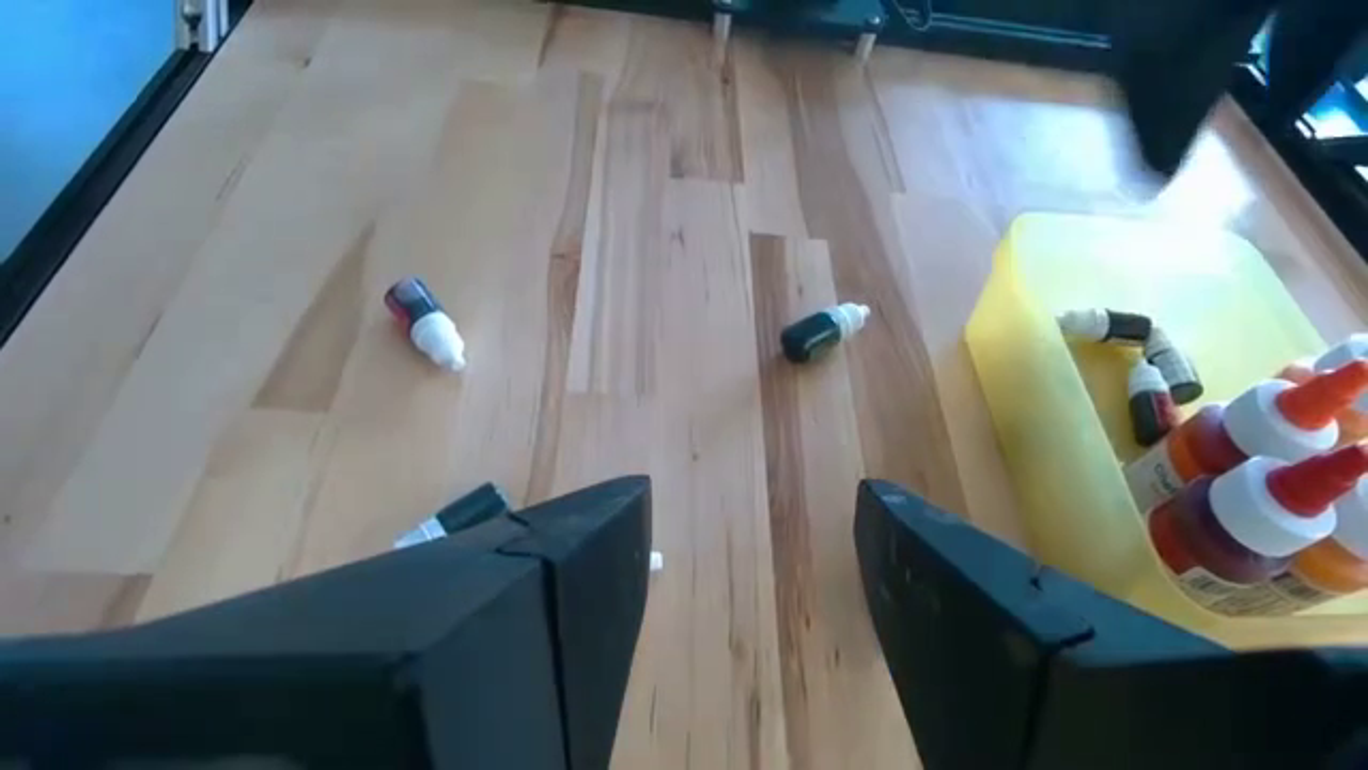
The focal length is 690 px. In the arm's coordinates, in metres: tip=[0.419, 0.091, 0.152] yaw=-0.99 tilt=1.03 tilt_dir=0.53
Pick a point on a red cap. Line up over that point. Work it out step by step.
Red cap: pixel (1309, 482)
Spot straight below the gripper: (688, 731)
Error right in the picture ≈ 0.171 m
Error up in the picture ≈ 0.049 m
Picture right, in the arm's axes = (cos(yaw), sin(yaw)) = (cos(-0.99), sin(-0.99)) = (0.549, -0.836)
Picture up, in the arm's axes = (-sin(yaw), cos(yaw)) = (0.836, 0.549)
Move = error right × picture right + error up × picture up = 0.171 × (0.549, -0.836) + 0.049 × (0.836, 0.549) = (0.135, -0.116) m
New position = tip + move = (0.419, 0.091) + (0.135, -0.116) = (0.554, -0.025) m
Distance to move = √(0.135² + (-0.116)²) = 0.178 m
Lined up to begin with (within 0.02 m)? 0.178 ≥ 0.02, so no
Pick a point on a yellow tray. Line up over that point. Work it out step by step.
Yellow tray: pixel (1180, 274)
Spot straight below the gripper: (688, 731)
Error right in the picture ≈ 0.239 m
Error up in the picture ≈ 0.203 m
Picture right, in the arm's axes = (cos(yaw), sin(yaw)) = (cos(-0.99), sin(-0.99)) = (0.549, -0.836)
Picture up, in the arm's axes = (-sin(yaw), cos(yaw)) = (0.836, 0.549)
Move = error right × picture right + error up × picture up = 0.239 × (0.549, -0.836) + 0.203 × (0.836, 0.549) = (0.301, -0.088) m
New position = tip + move = (0.419, 0.091) + (0.301, -0.088) = (0.720, 0.003) m
Distance to move = √(0.301² + (-0.088)²) = 0.314 m
Lined up to begin with (within 0.02 m)? 0.314 ≥ 0.02, so no
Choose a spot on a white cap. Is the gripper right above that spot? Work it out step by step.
White cap: pixel (1266, 527)
Spot straight below the gripper: (688, 731)
Error right in the picture ≈ 0.163 m
Error up in the picture ≈ 0.040 m
Picture right, in the arm's axes = (cos(yaw), sin(yaw)) = (cos(-0.99), sin(-0.99)) = (0.549, -0.836)
Picture up, in the arm's axes = (-sin(yaw), cos(yaw)) = (0.836, 0.549)
Move = error right × picture right + error up × picture up = 0.163 × (0.549, -0.836) + 0.040 × (0.836, 0.549) = (0.123, -0.114) m
New position = tip + move = (0.419, 0.091) + (0.123, -0.114) = (0.542, -0.023) m
Distance to move = √(0.123² + (-0.114)²) = 0.168 m
Lined up (within 0.02 m)? 0.168 ≥ 0.02, so no
